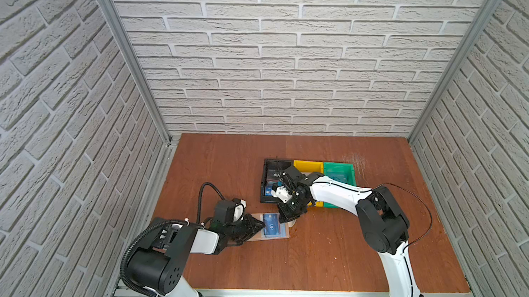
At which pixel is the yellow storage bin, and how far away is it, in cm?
(314, 166), 104.3 cm
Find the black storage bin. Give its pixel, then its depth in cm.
(272, 169), 109.6 cm
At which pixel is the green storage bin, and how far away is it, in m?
(342, 171), 1.186 m
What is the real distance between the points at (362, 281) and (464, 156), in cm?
58.9
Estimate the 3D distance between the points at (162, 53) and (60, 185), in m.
0.575
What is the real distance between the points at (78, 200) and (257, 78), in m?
0.730
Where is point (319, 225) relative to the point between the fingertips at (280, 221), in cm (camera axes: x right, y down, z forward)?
14.6, 1.6, 0.7
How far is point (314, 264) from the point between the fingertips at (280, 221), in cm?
19.3
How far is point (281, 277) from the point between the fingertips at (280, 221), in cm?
19.6
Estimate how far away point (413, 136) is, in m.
1.248
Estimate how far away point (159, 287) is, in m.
0.457
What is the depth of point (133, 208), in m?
0.993
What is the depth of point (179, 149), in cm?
121.0
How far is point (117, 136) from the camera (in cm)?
88.5
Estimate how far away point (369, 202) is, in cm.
56.9
